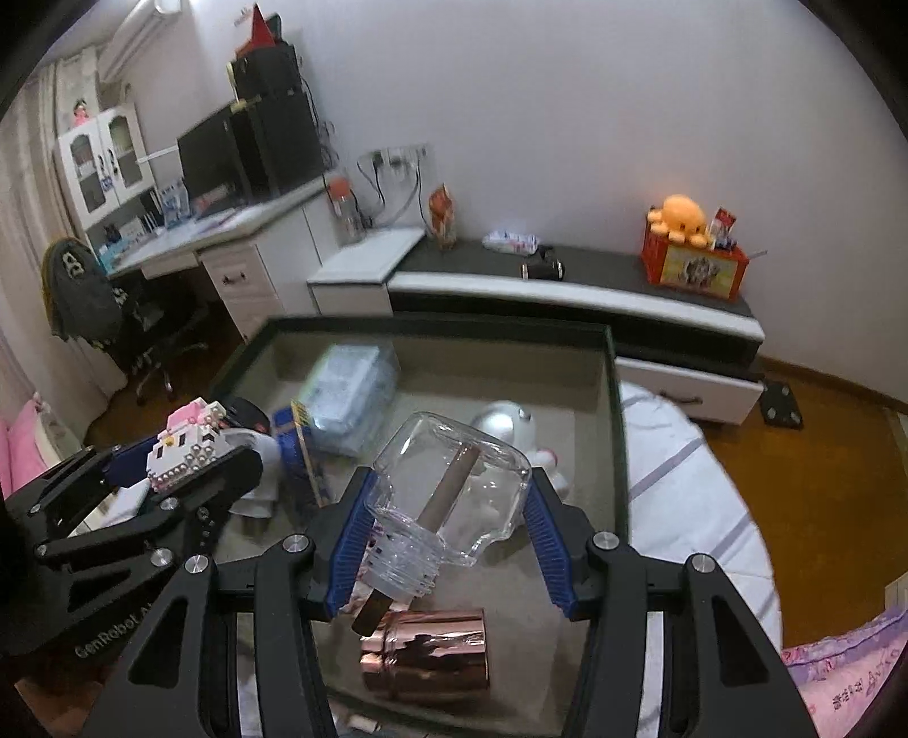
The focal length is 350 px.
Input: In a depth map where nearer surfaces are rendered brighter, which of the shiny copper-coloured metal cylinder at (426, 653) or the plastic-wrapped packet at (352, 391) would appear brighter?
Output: the shiny copper-coloured metal cylinder
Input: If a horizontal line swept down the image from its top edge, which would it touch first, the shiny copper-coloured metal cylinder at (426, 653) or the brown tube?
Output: the brown tube
